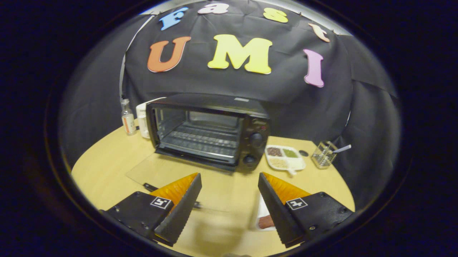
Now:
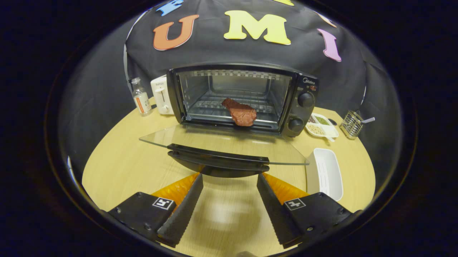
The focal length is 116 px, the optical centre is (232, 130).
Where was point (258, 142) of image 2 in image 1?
[215, 174]
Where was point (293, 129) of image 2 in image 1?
[247, 165]
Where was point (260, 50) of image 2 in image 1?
[239, 81]
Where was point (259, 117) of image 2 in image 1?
[222, 151]
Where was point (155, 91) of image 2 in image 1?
[139, 117]
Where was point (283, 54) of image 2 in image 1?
[261, 84]
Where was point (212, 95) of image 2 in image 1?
[187, 125]
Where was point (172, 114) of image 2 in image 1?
[151, 139]
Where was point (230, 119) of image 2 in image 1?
[195, 151]
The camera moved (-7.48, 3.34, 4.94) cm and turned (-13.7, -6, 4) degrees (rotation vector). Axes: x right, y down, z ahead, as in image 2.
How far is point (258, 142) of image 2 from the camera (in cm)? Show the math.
In image 1: (215, 174)
Lens distortion: too large to triangulate
Depth by eye ≈ 29.4 cm
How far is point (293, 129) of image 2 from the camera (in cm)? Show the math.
In image 1: (247, 165)
Lens distortion: too large to triangulate
Depth by eye ≈ 25.9 cm
